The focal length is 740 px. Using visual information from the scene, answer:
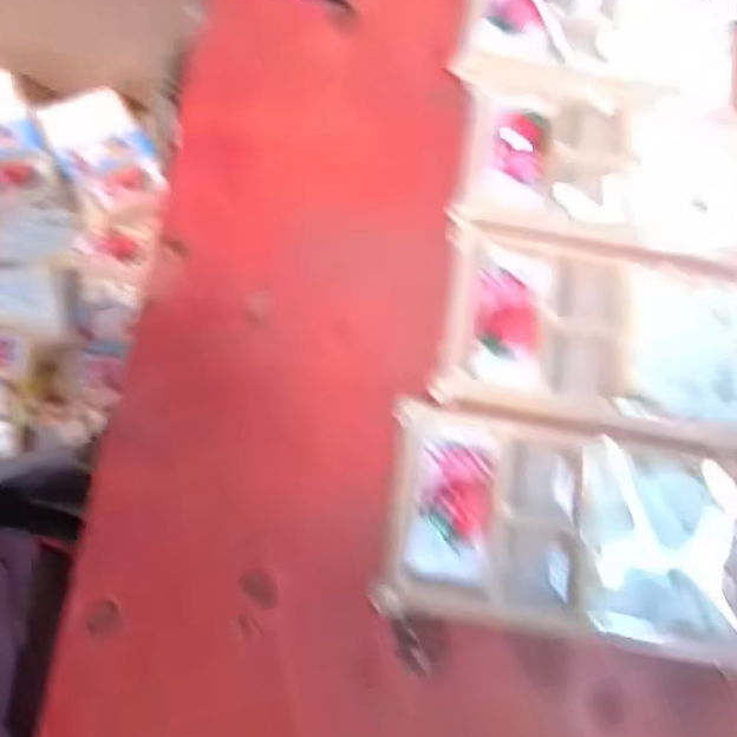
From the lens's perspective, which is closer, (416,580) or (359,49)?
(416,580)

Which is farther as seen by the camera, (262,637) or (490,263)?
(490,263)

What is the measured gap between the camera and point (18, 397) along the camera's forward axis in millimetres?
546

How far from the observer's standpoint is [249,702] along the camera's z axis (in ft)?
0.873

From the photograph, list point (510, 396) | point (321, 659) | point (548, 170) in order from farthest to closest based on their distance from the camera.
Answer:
point (548, 170) → point (510, 396) → point (321, 659)

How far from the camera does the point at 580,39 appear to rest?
35.2cm

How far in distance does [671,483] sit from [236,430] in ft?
0.559

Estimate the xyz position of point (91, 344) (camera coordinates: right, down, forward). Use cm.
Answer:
(-21.9, -1.9, 57.6)

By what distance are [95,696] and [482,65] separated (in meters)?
0.316

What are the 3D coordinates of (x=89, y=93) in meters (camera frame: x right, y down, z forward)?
(-0.247, -0.243, 0.631)

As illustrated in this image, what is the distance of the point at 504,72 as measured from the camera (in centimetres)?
35.1

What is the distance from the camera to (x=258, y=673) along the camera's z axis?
269 mm

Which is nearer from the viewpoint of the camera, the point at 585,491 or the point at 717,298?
the point at 585,491

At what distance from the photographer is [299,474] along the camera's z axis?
0.287 metres

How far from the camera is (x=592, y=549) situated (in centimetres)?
27.9

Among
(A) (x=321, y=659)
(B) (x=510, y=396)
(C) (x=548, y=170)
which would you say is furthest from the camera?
(C) (x=548, y=170)

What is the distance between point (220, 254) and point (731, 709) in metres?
0.262

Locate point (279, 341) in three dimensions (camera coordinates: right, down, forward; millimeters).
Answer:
(-37, -11, 304)

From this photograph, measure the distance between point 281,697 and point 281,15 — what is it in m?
0.304

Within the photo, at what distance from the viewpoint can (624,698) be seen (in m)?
0.274

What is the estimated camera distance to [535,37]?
0.352m

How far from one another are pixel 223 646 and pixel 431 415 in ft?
0.378

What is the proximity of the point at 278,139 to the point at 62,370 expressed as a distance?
1.114ft
